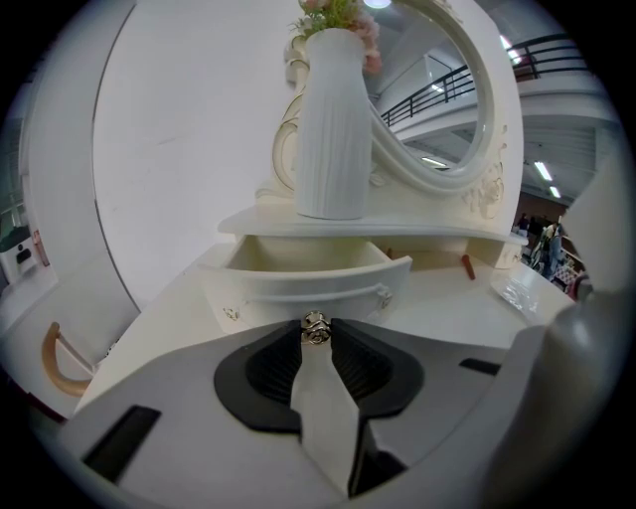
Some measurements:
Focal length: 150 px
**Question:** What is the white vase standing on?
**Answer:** The dressing table's raised shelf

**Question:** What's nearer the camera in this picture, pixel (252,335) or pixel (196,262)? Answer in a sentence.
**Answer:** In this photo, of pixel (252,335) and pixel (196,262), the one closer to the camera is pixel (252,335).

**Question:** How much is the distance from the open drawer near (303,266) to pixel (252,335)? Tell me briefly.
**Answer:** Straight-line distance, the open drawer near (303,266) to pixel (252,335): 10.4 centimeters.

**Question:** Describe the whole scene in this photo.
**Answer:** A gripper with black fingers reaches toward a white dressing table with an open drawer, and a small ornate metallic object is at its fingertips. A white vase of flowers stands on a shelf in front of an oval mirror. The mirror reflects a railing and ceiling lights.

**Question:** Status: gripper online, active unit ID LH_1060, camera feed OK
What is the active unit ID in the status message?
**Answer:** LH_1060

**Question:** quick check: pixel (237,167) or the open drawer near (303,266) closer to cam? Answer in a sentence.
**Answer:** Depth-wise, of pixel (237,167) and the open drawer near (303,266), the nearer is the open drawer near (303,266).

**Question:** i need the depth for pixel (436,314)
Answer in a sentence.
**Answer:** The distance between the camera and pixel (436,314) comes out to 14.9 centimeters.

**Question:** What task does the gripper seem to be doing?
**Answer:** Working at a dressing table drawer

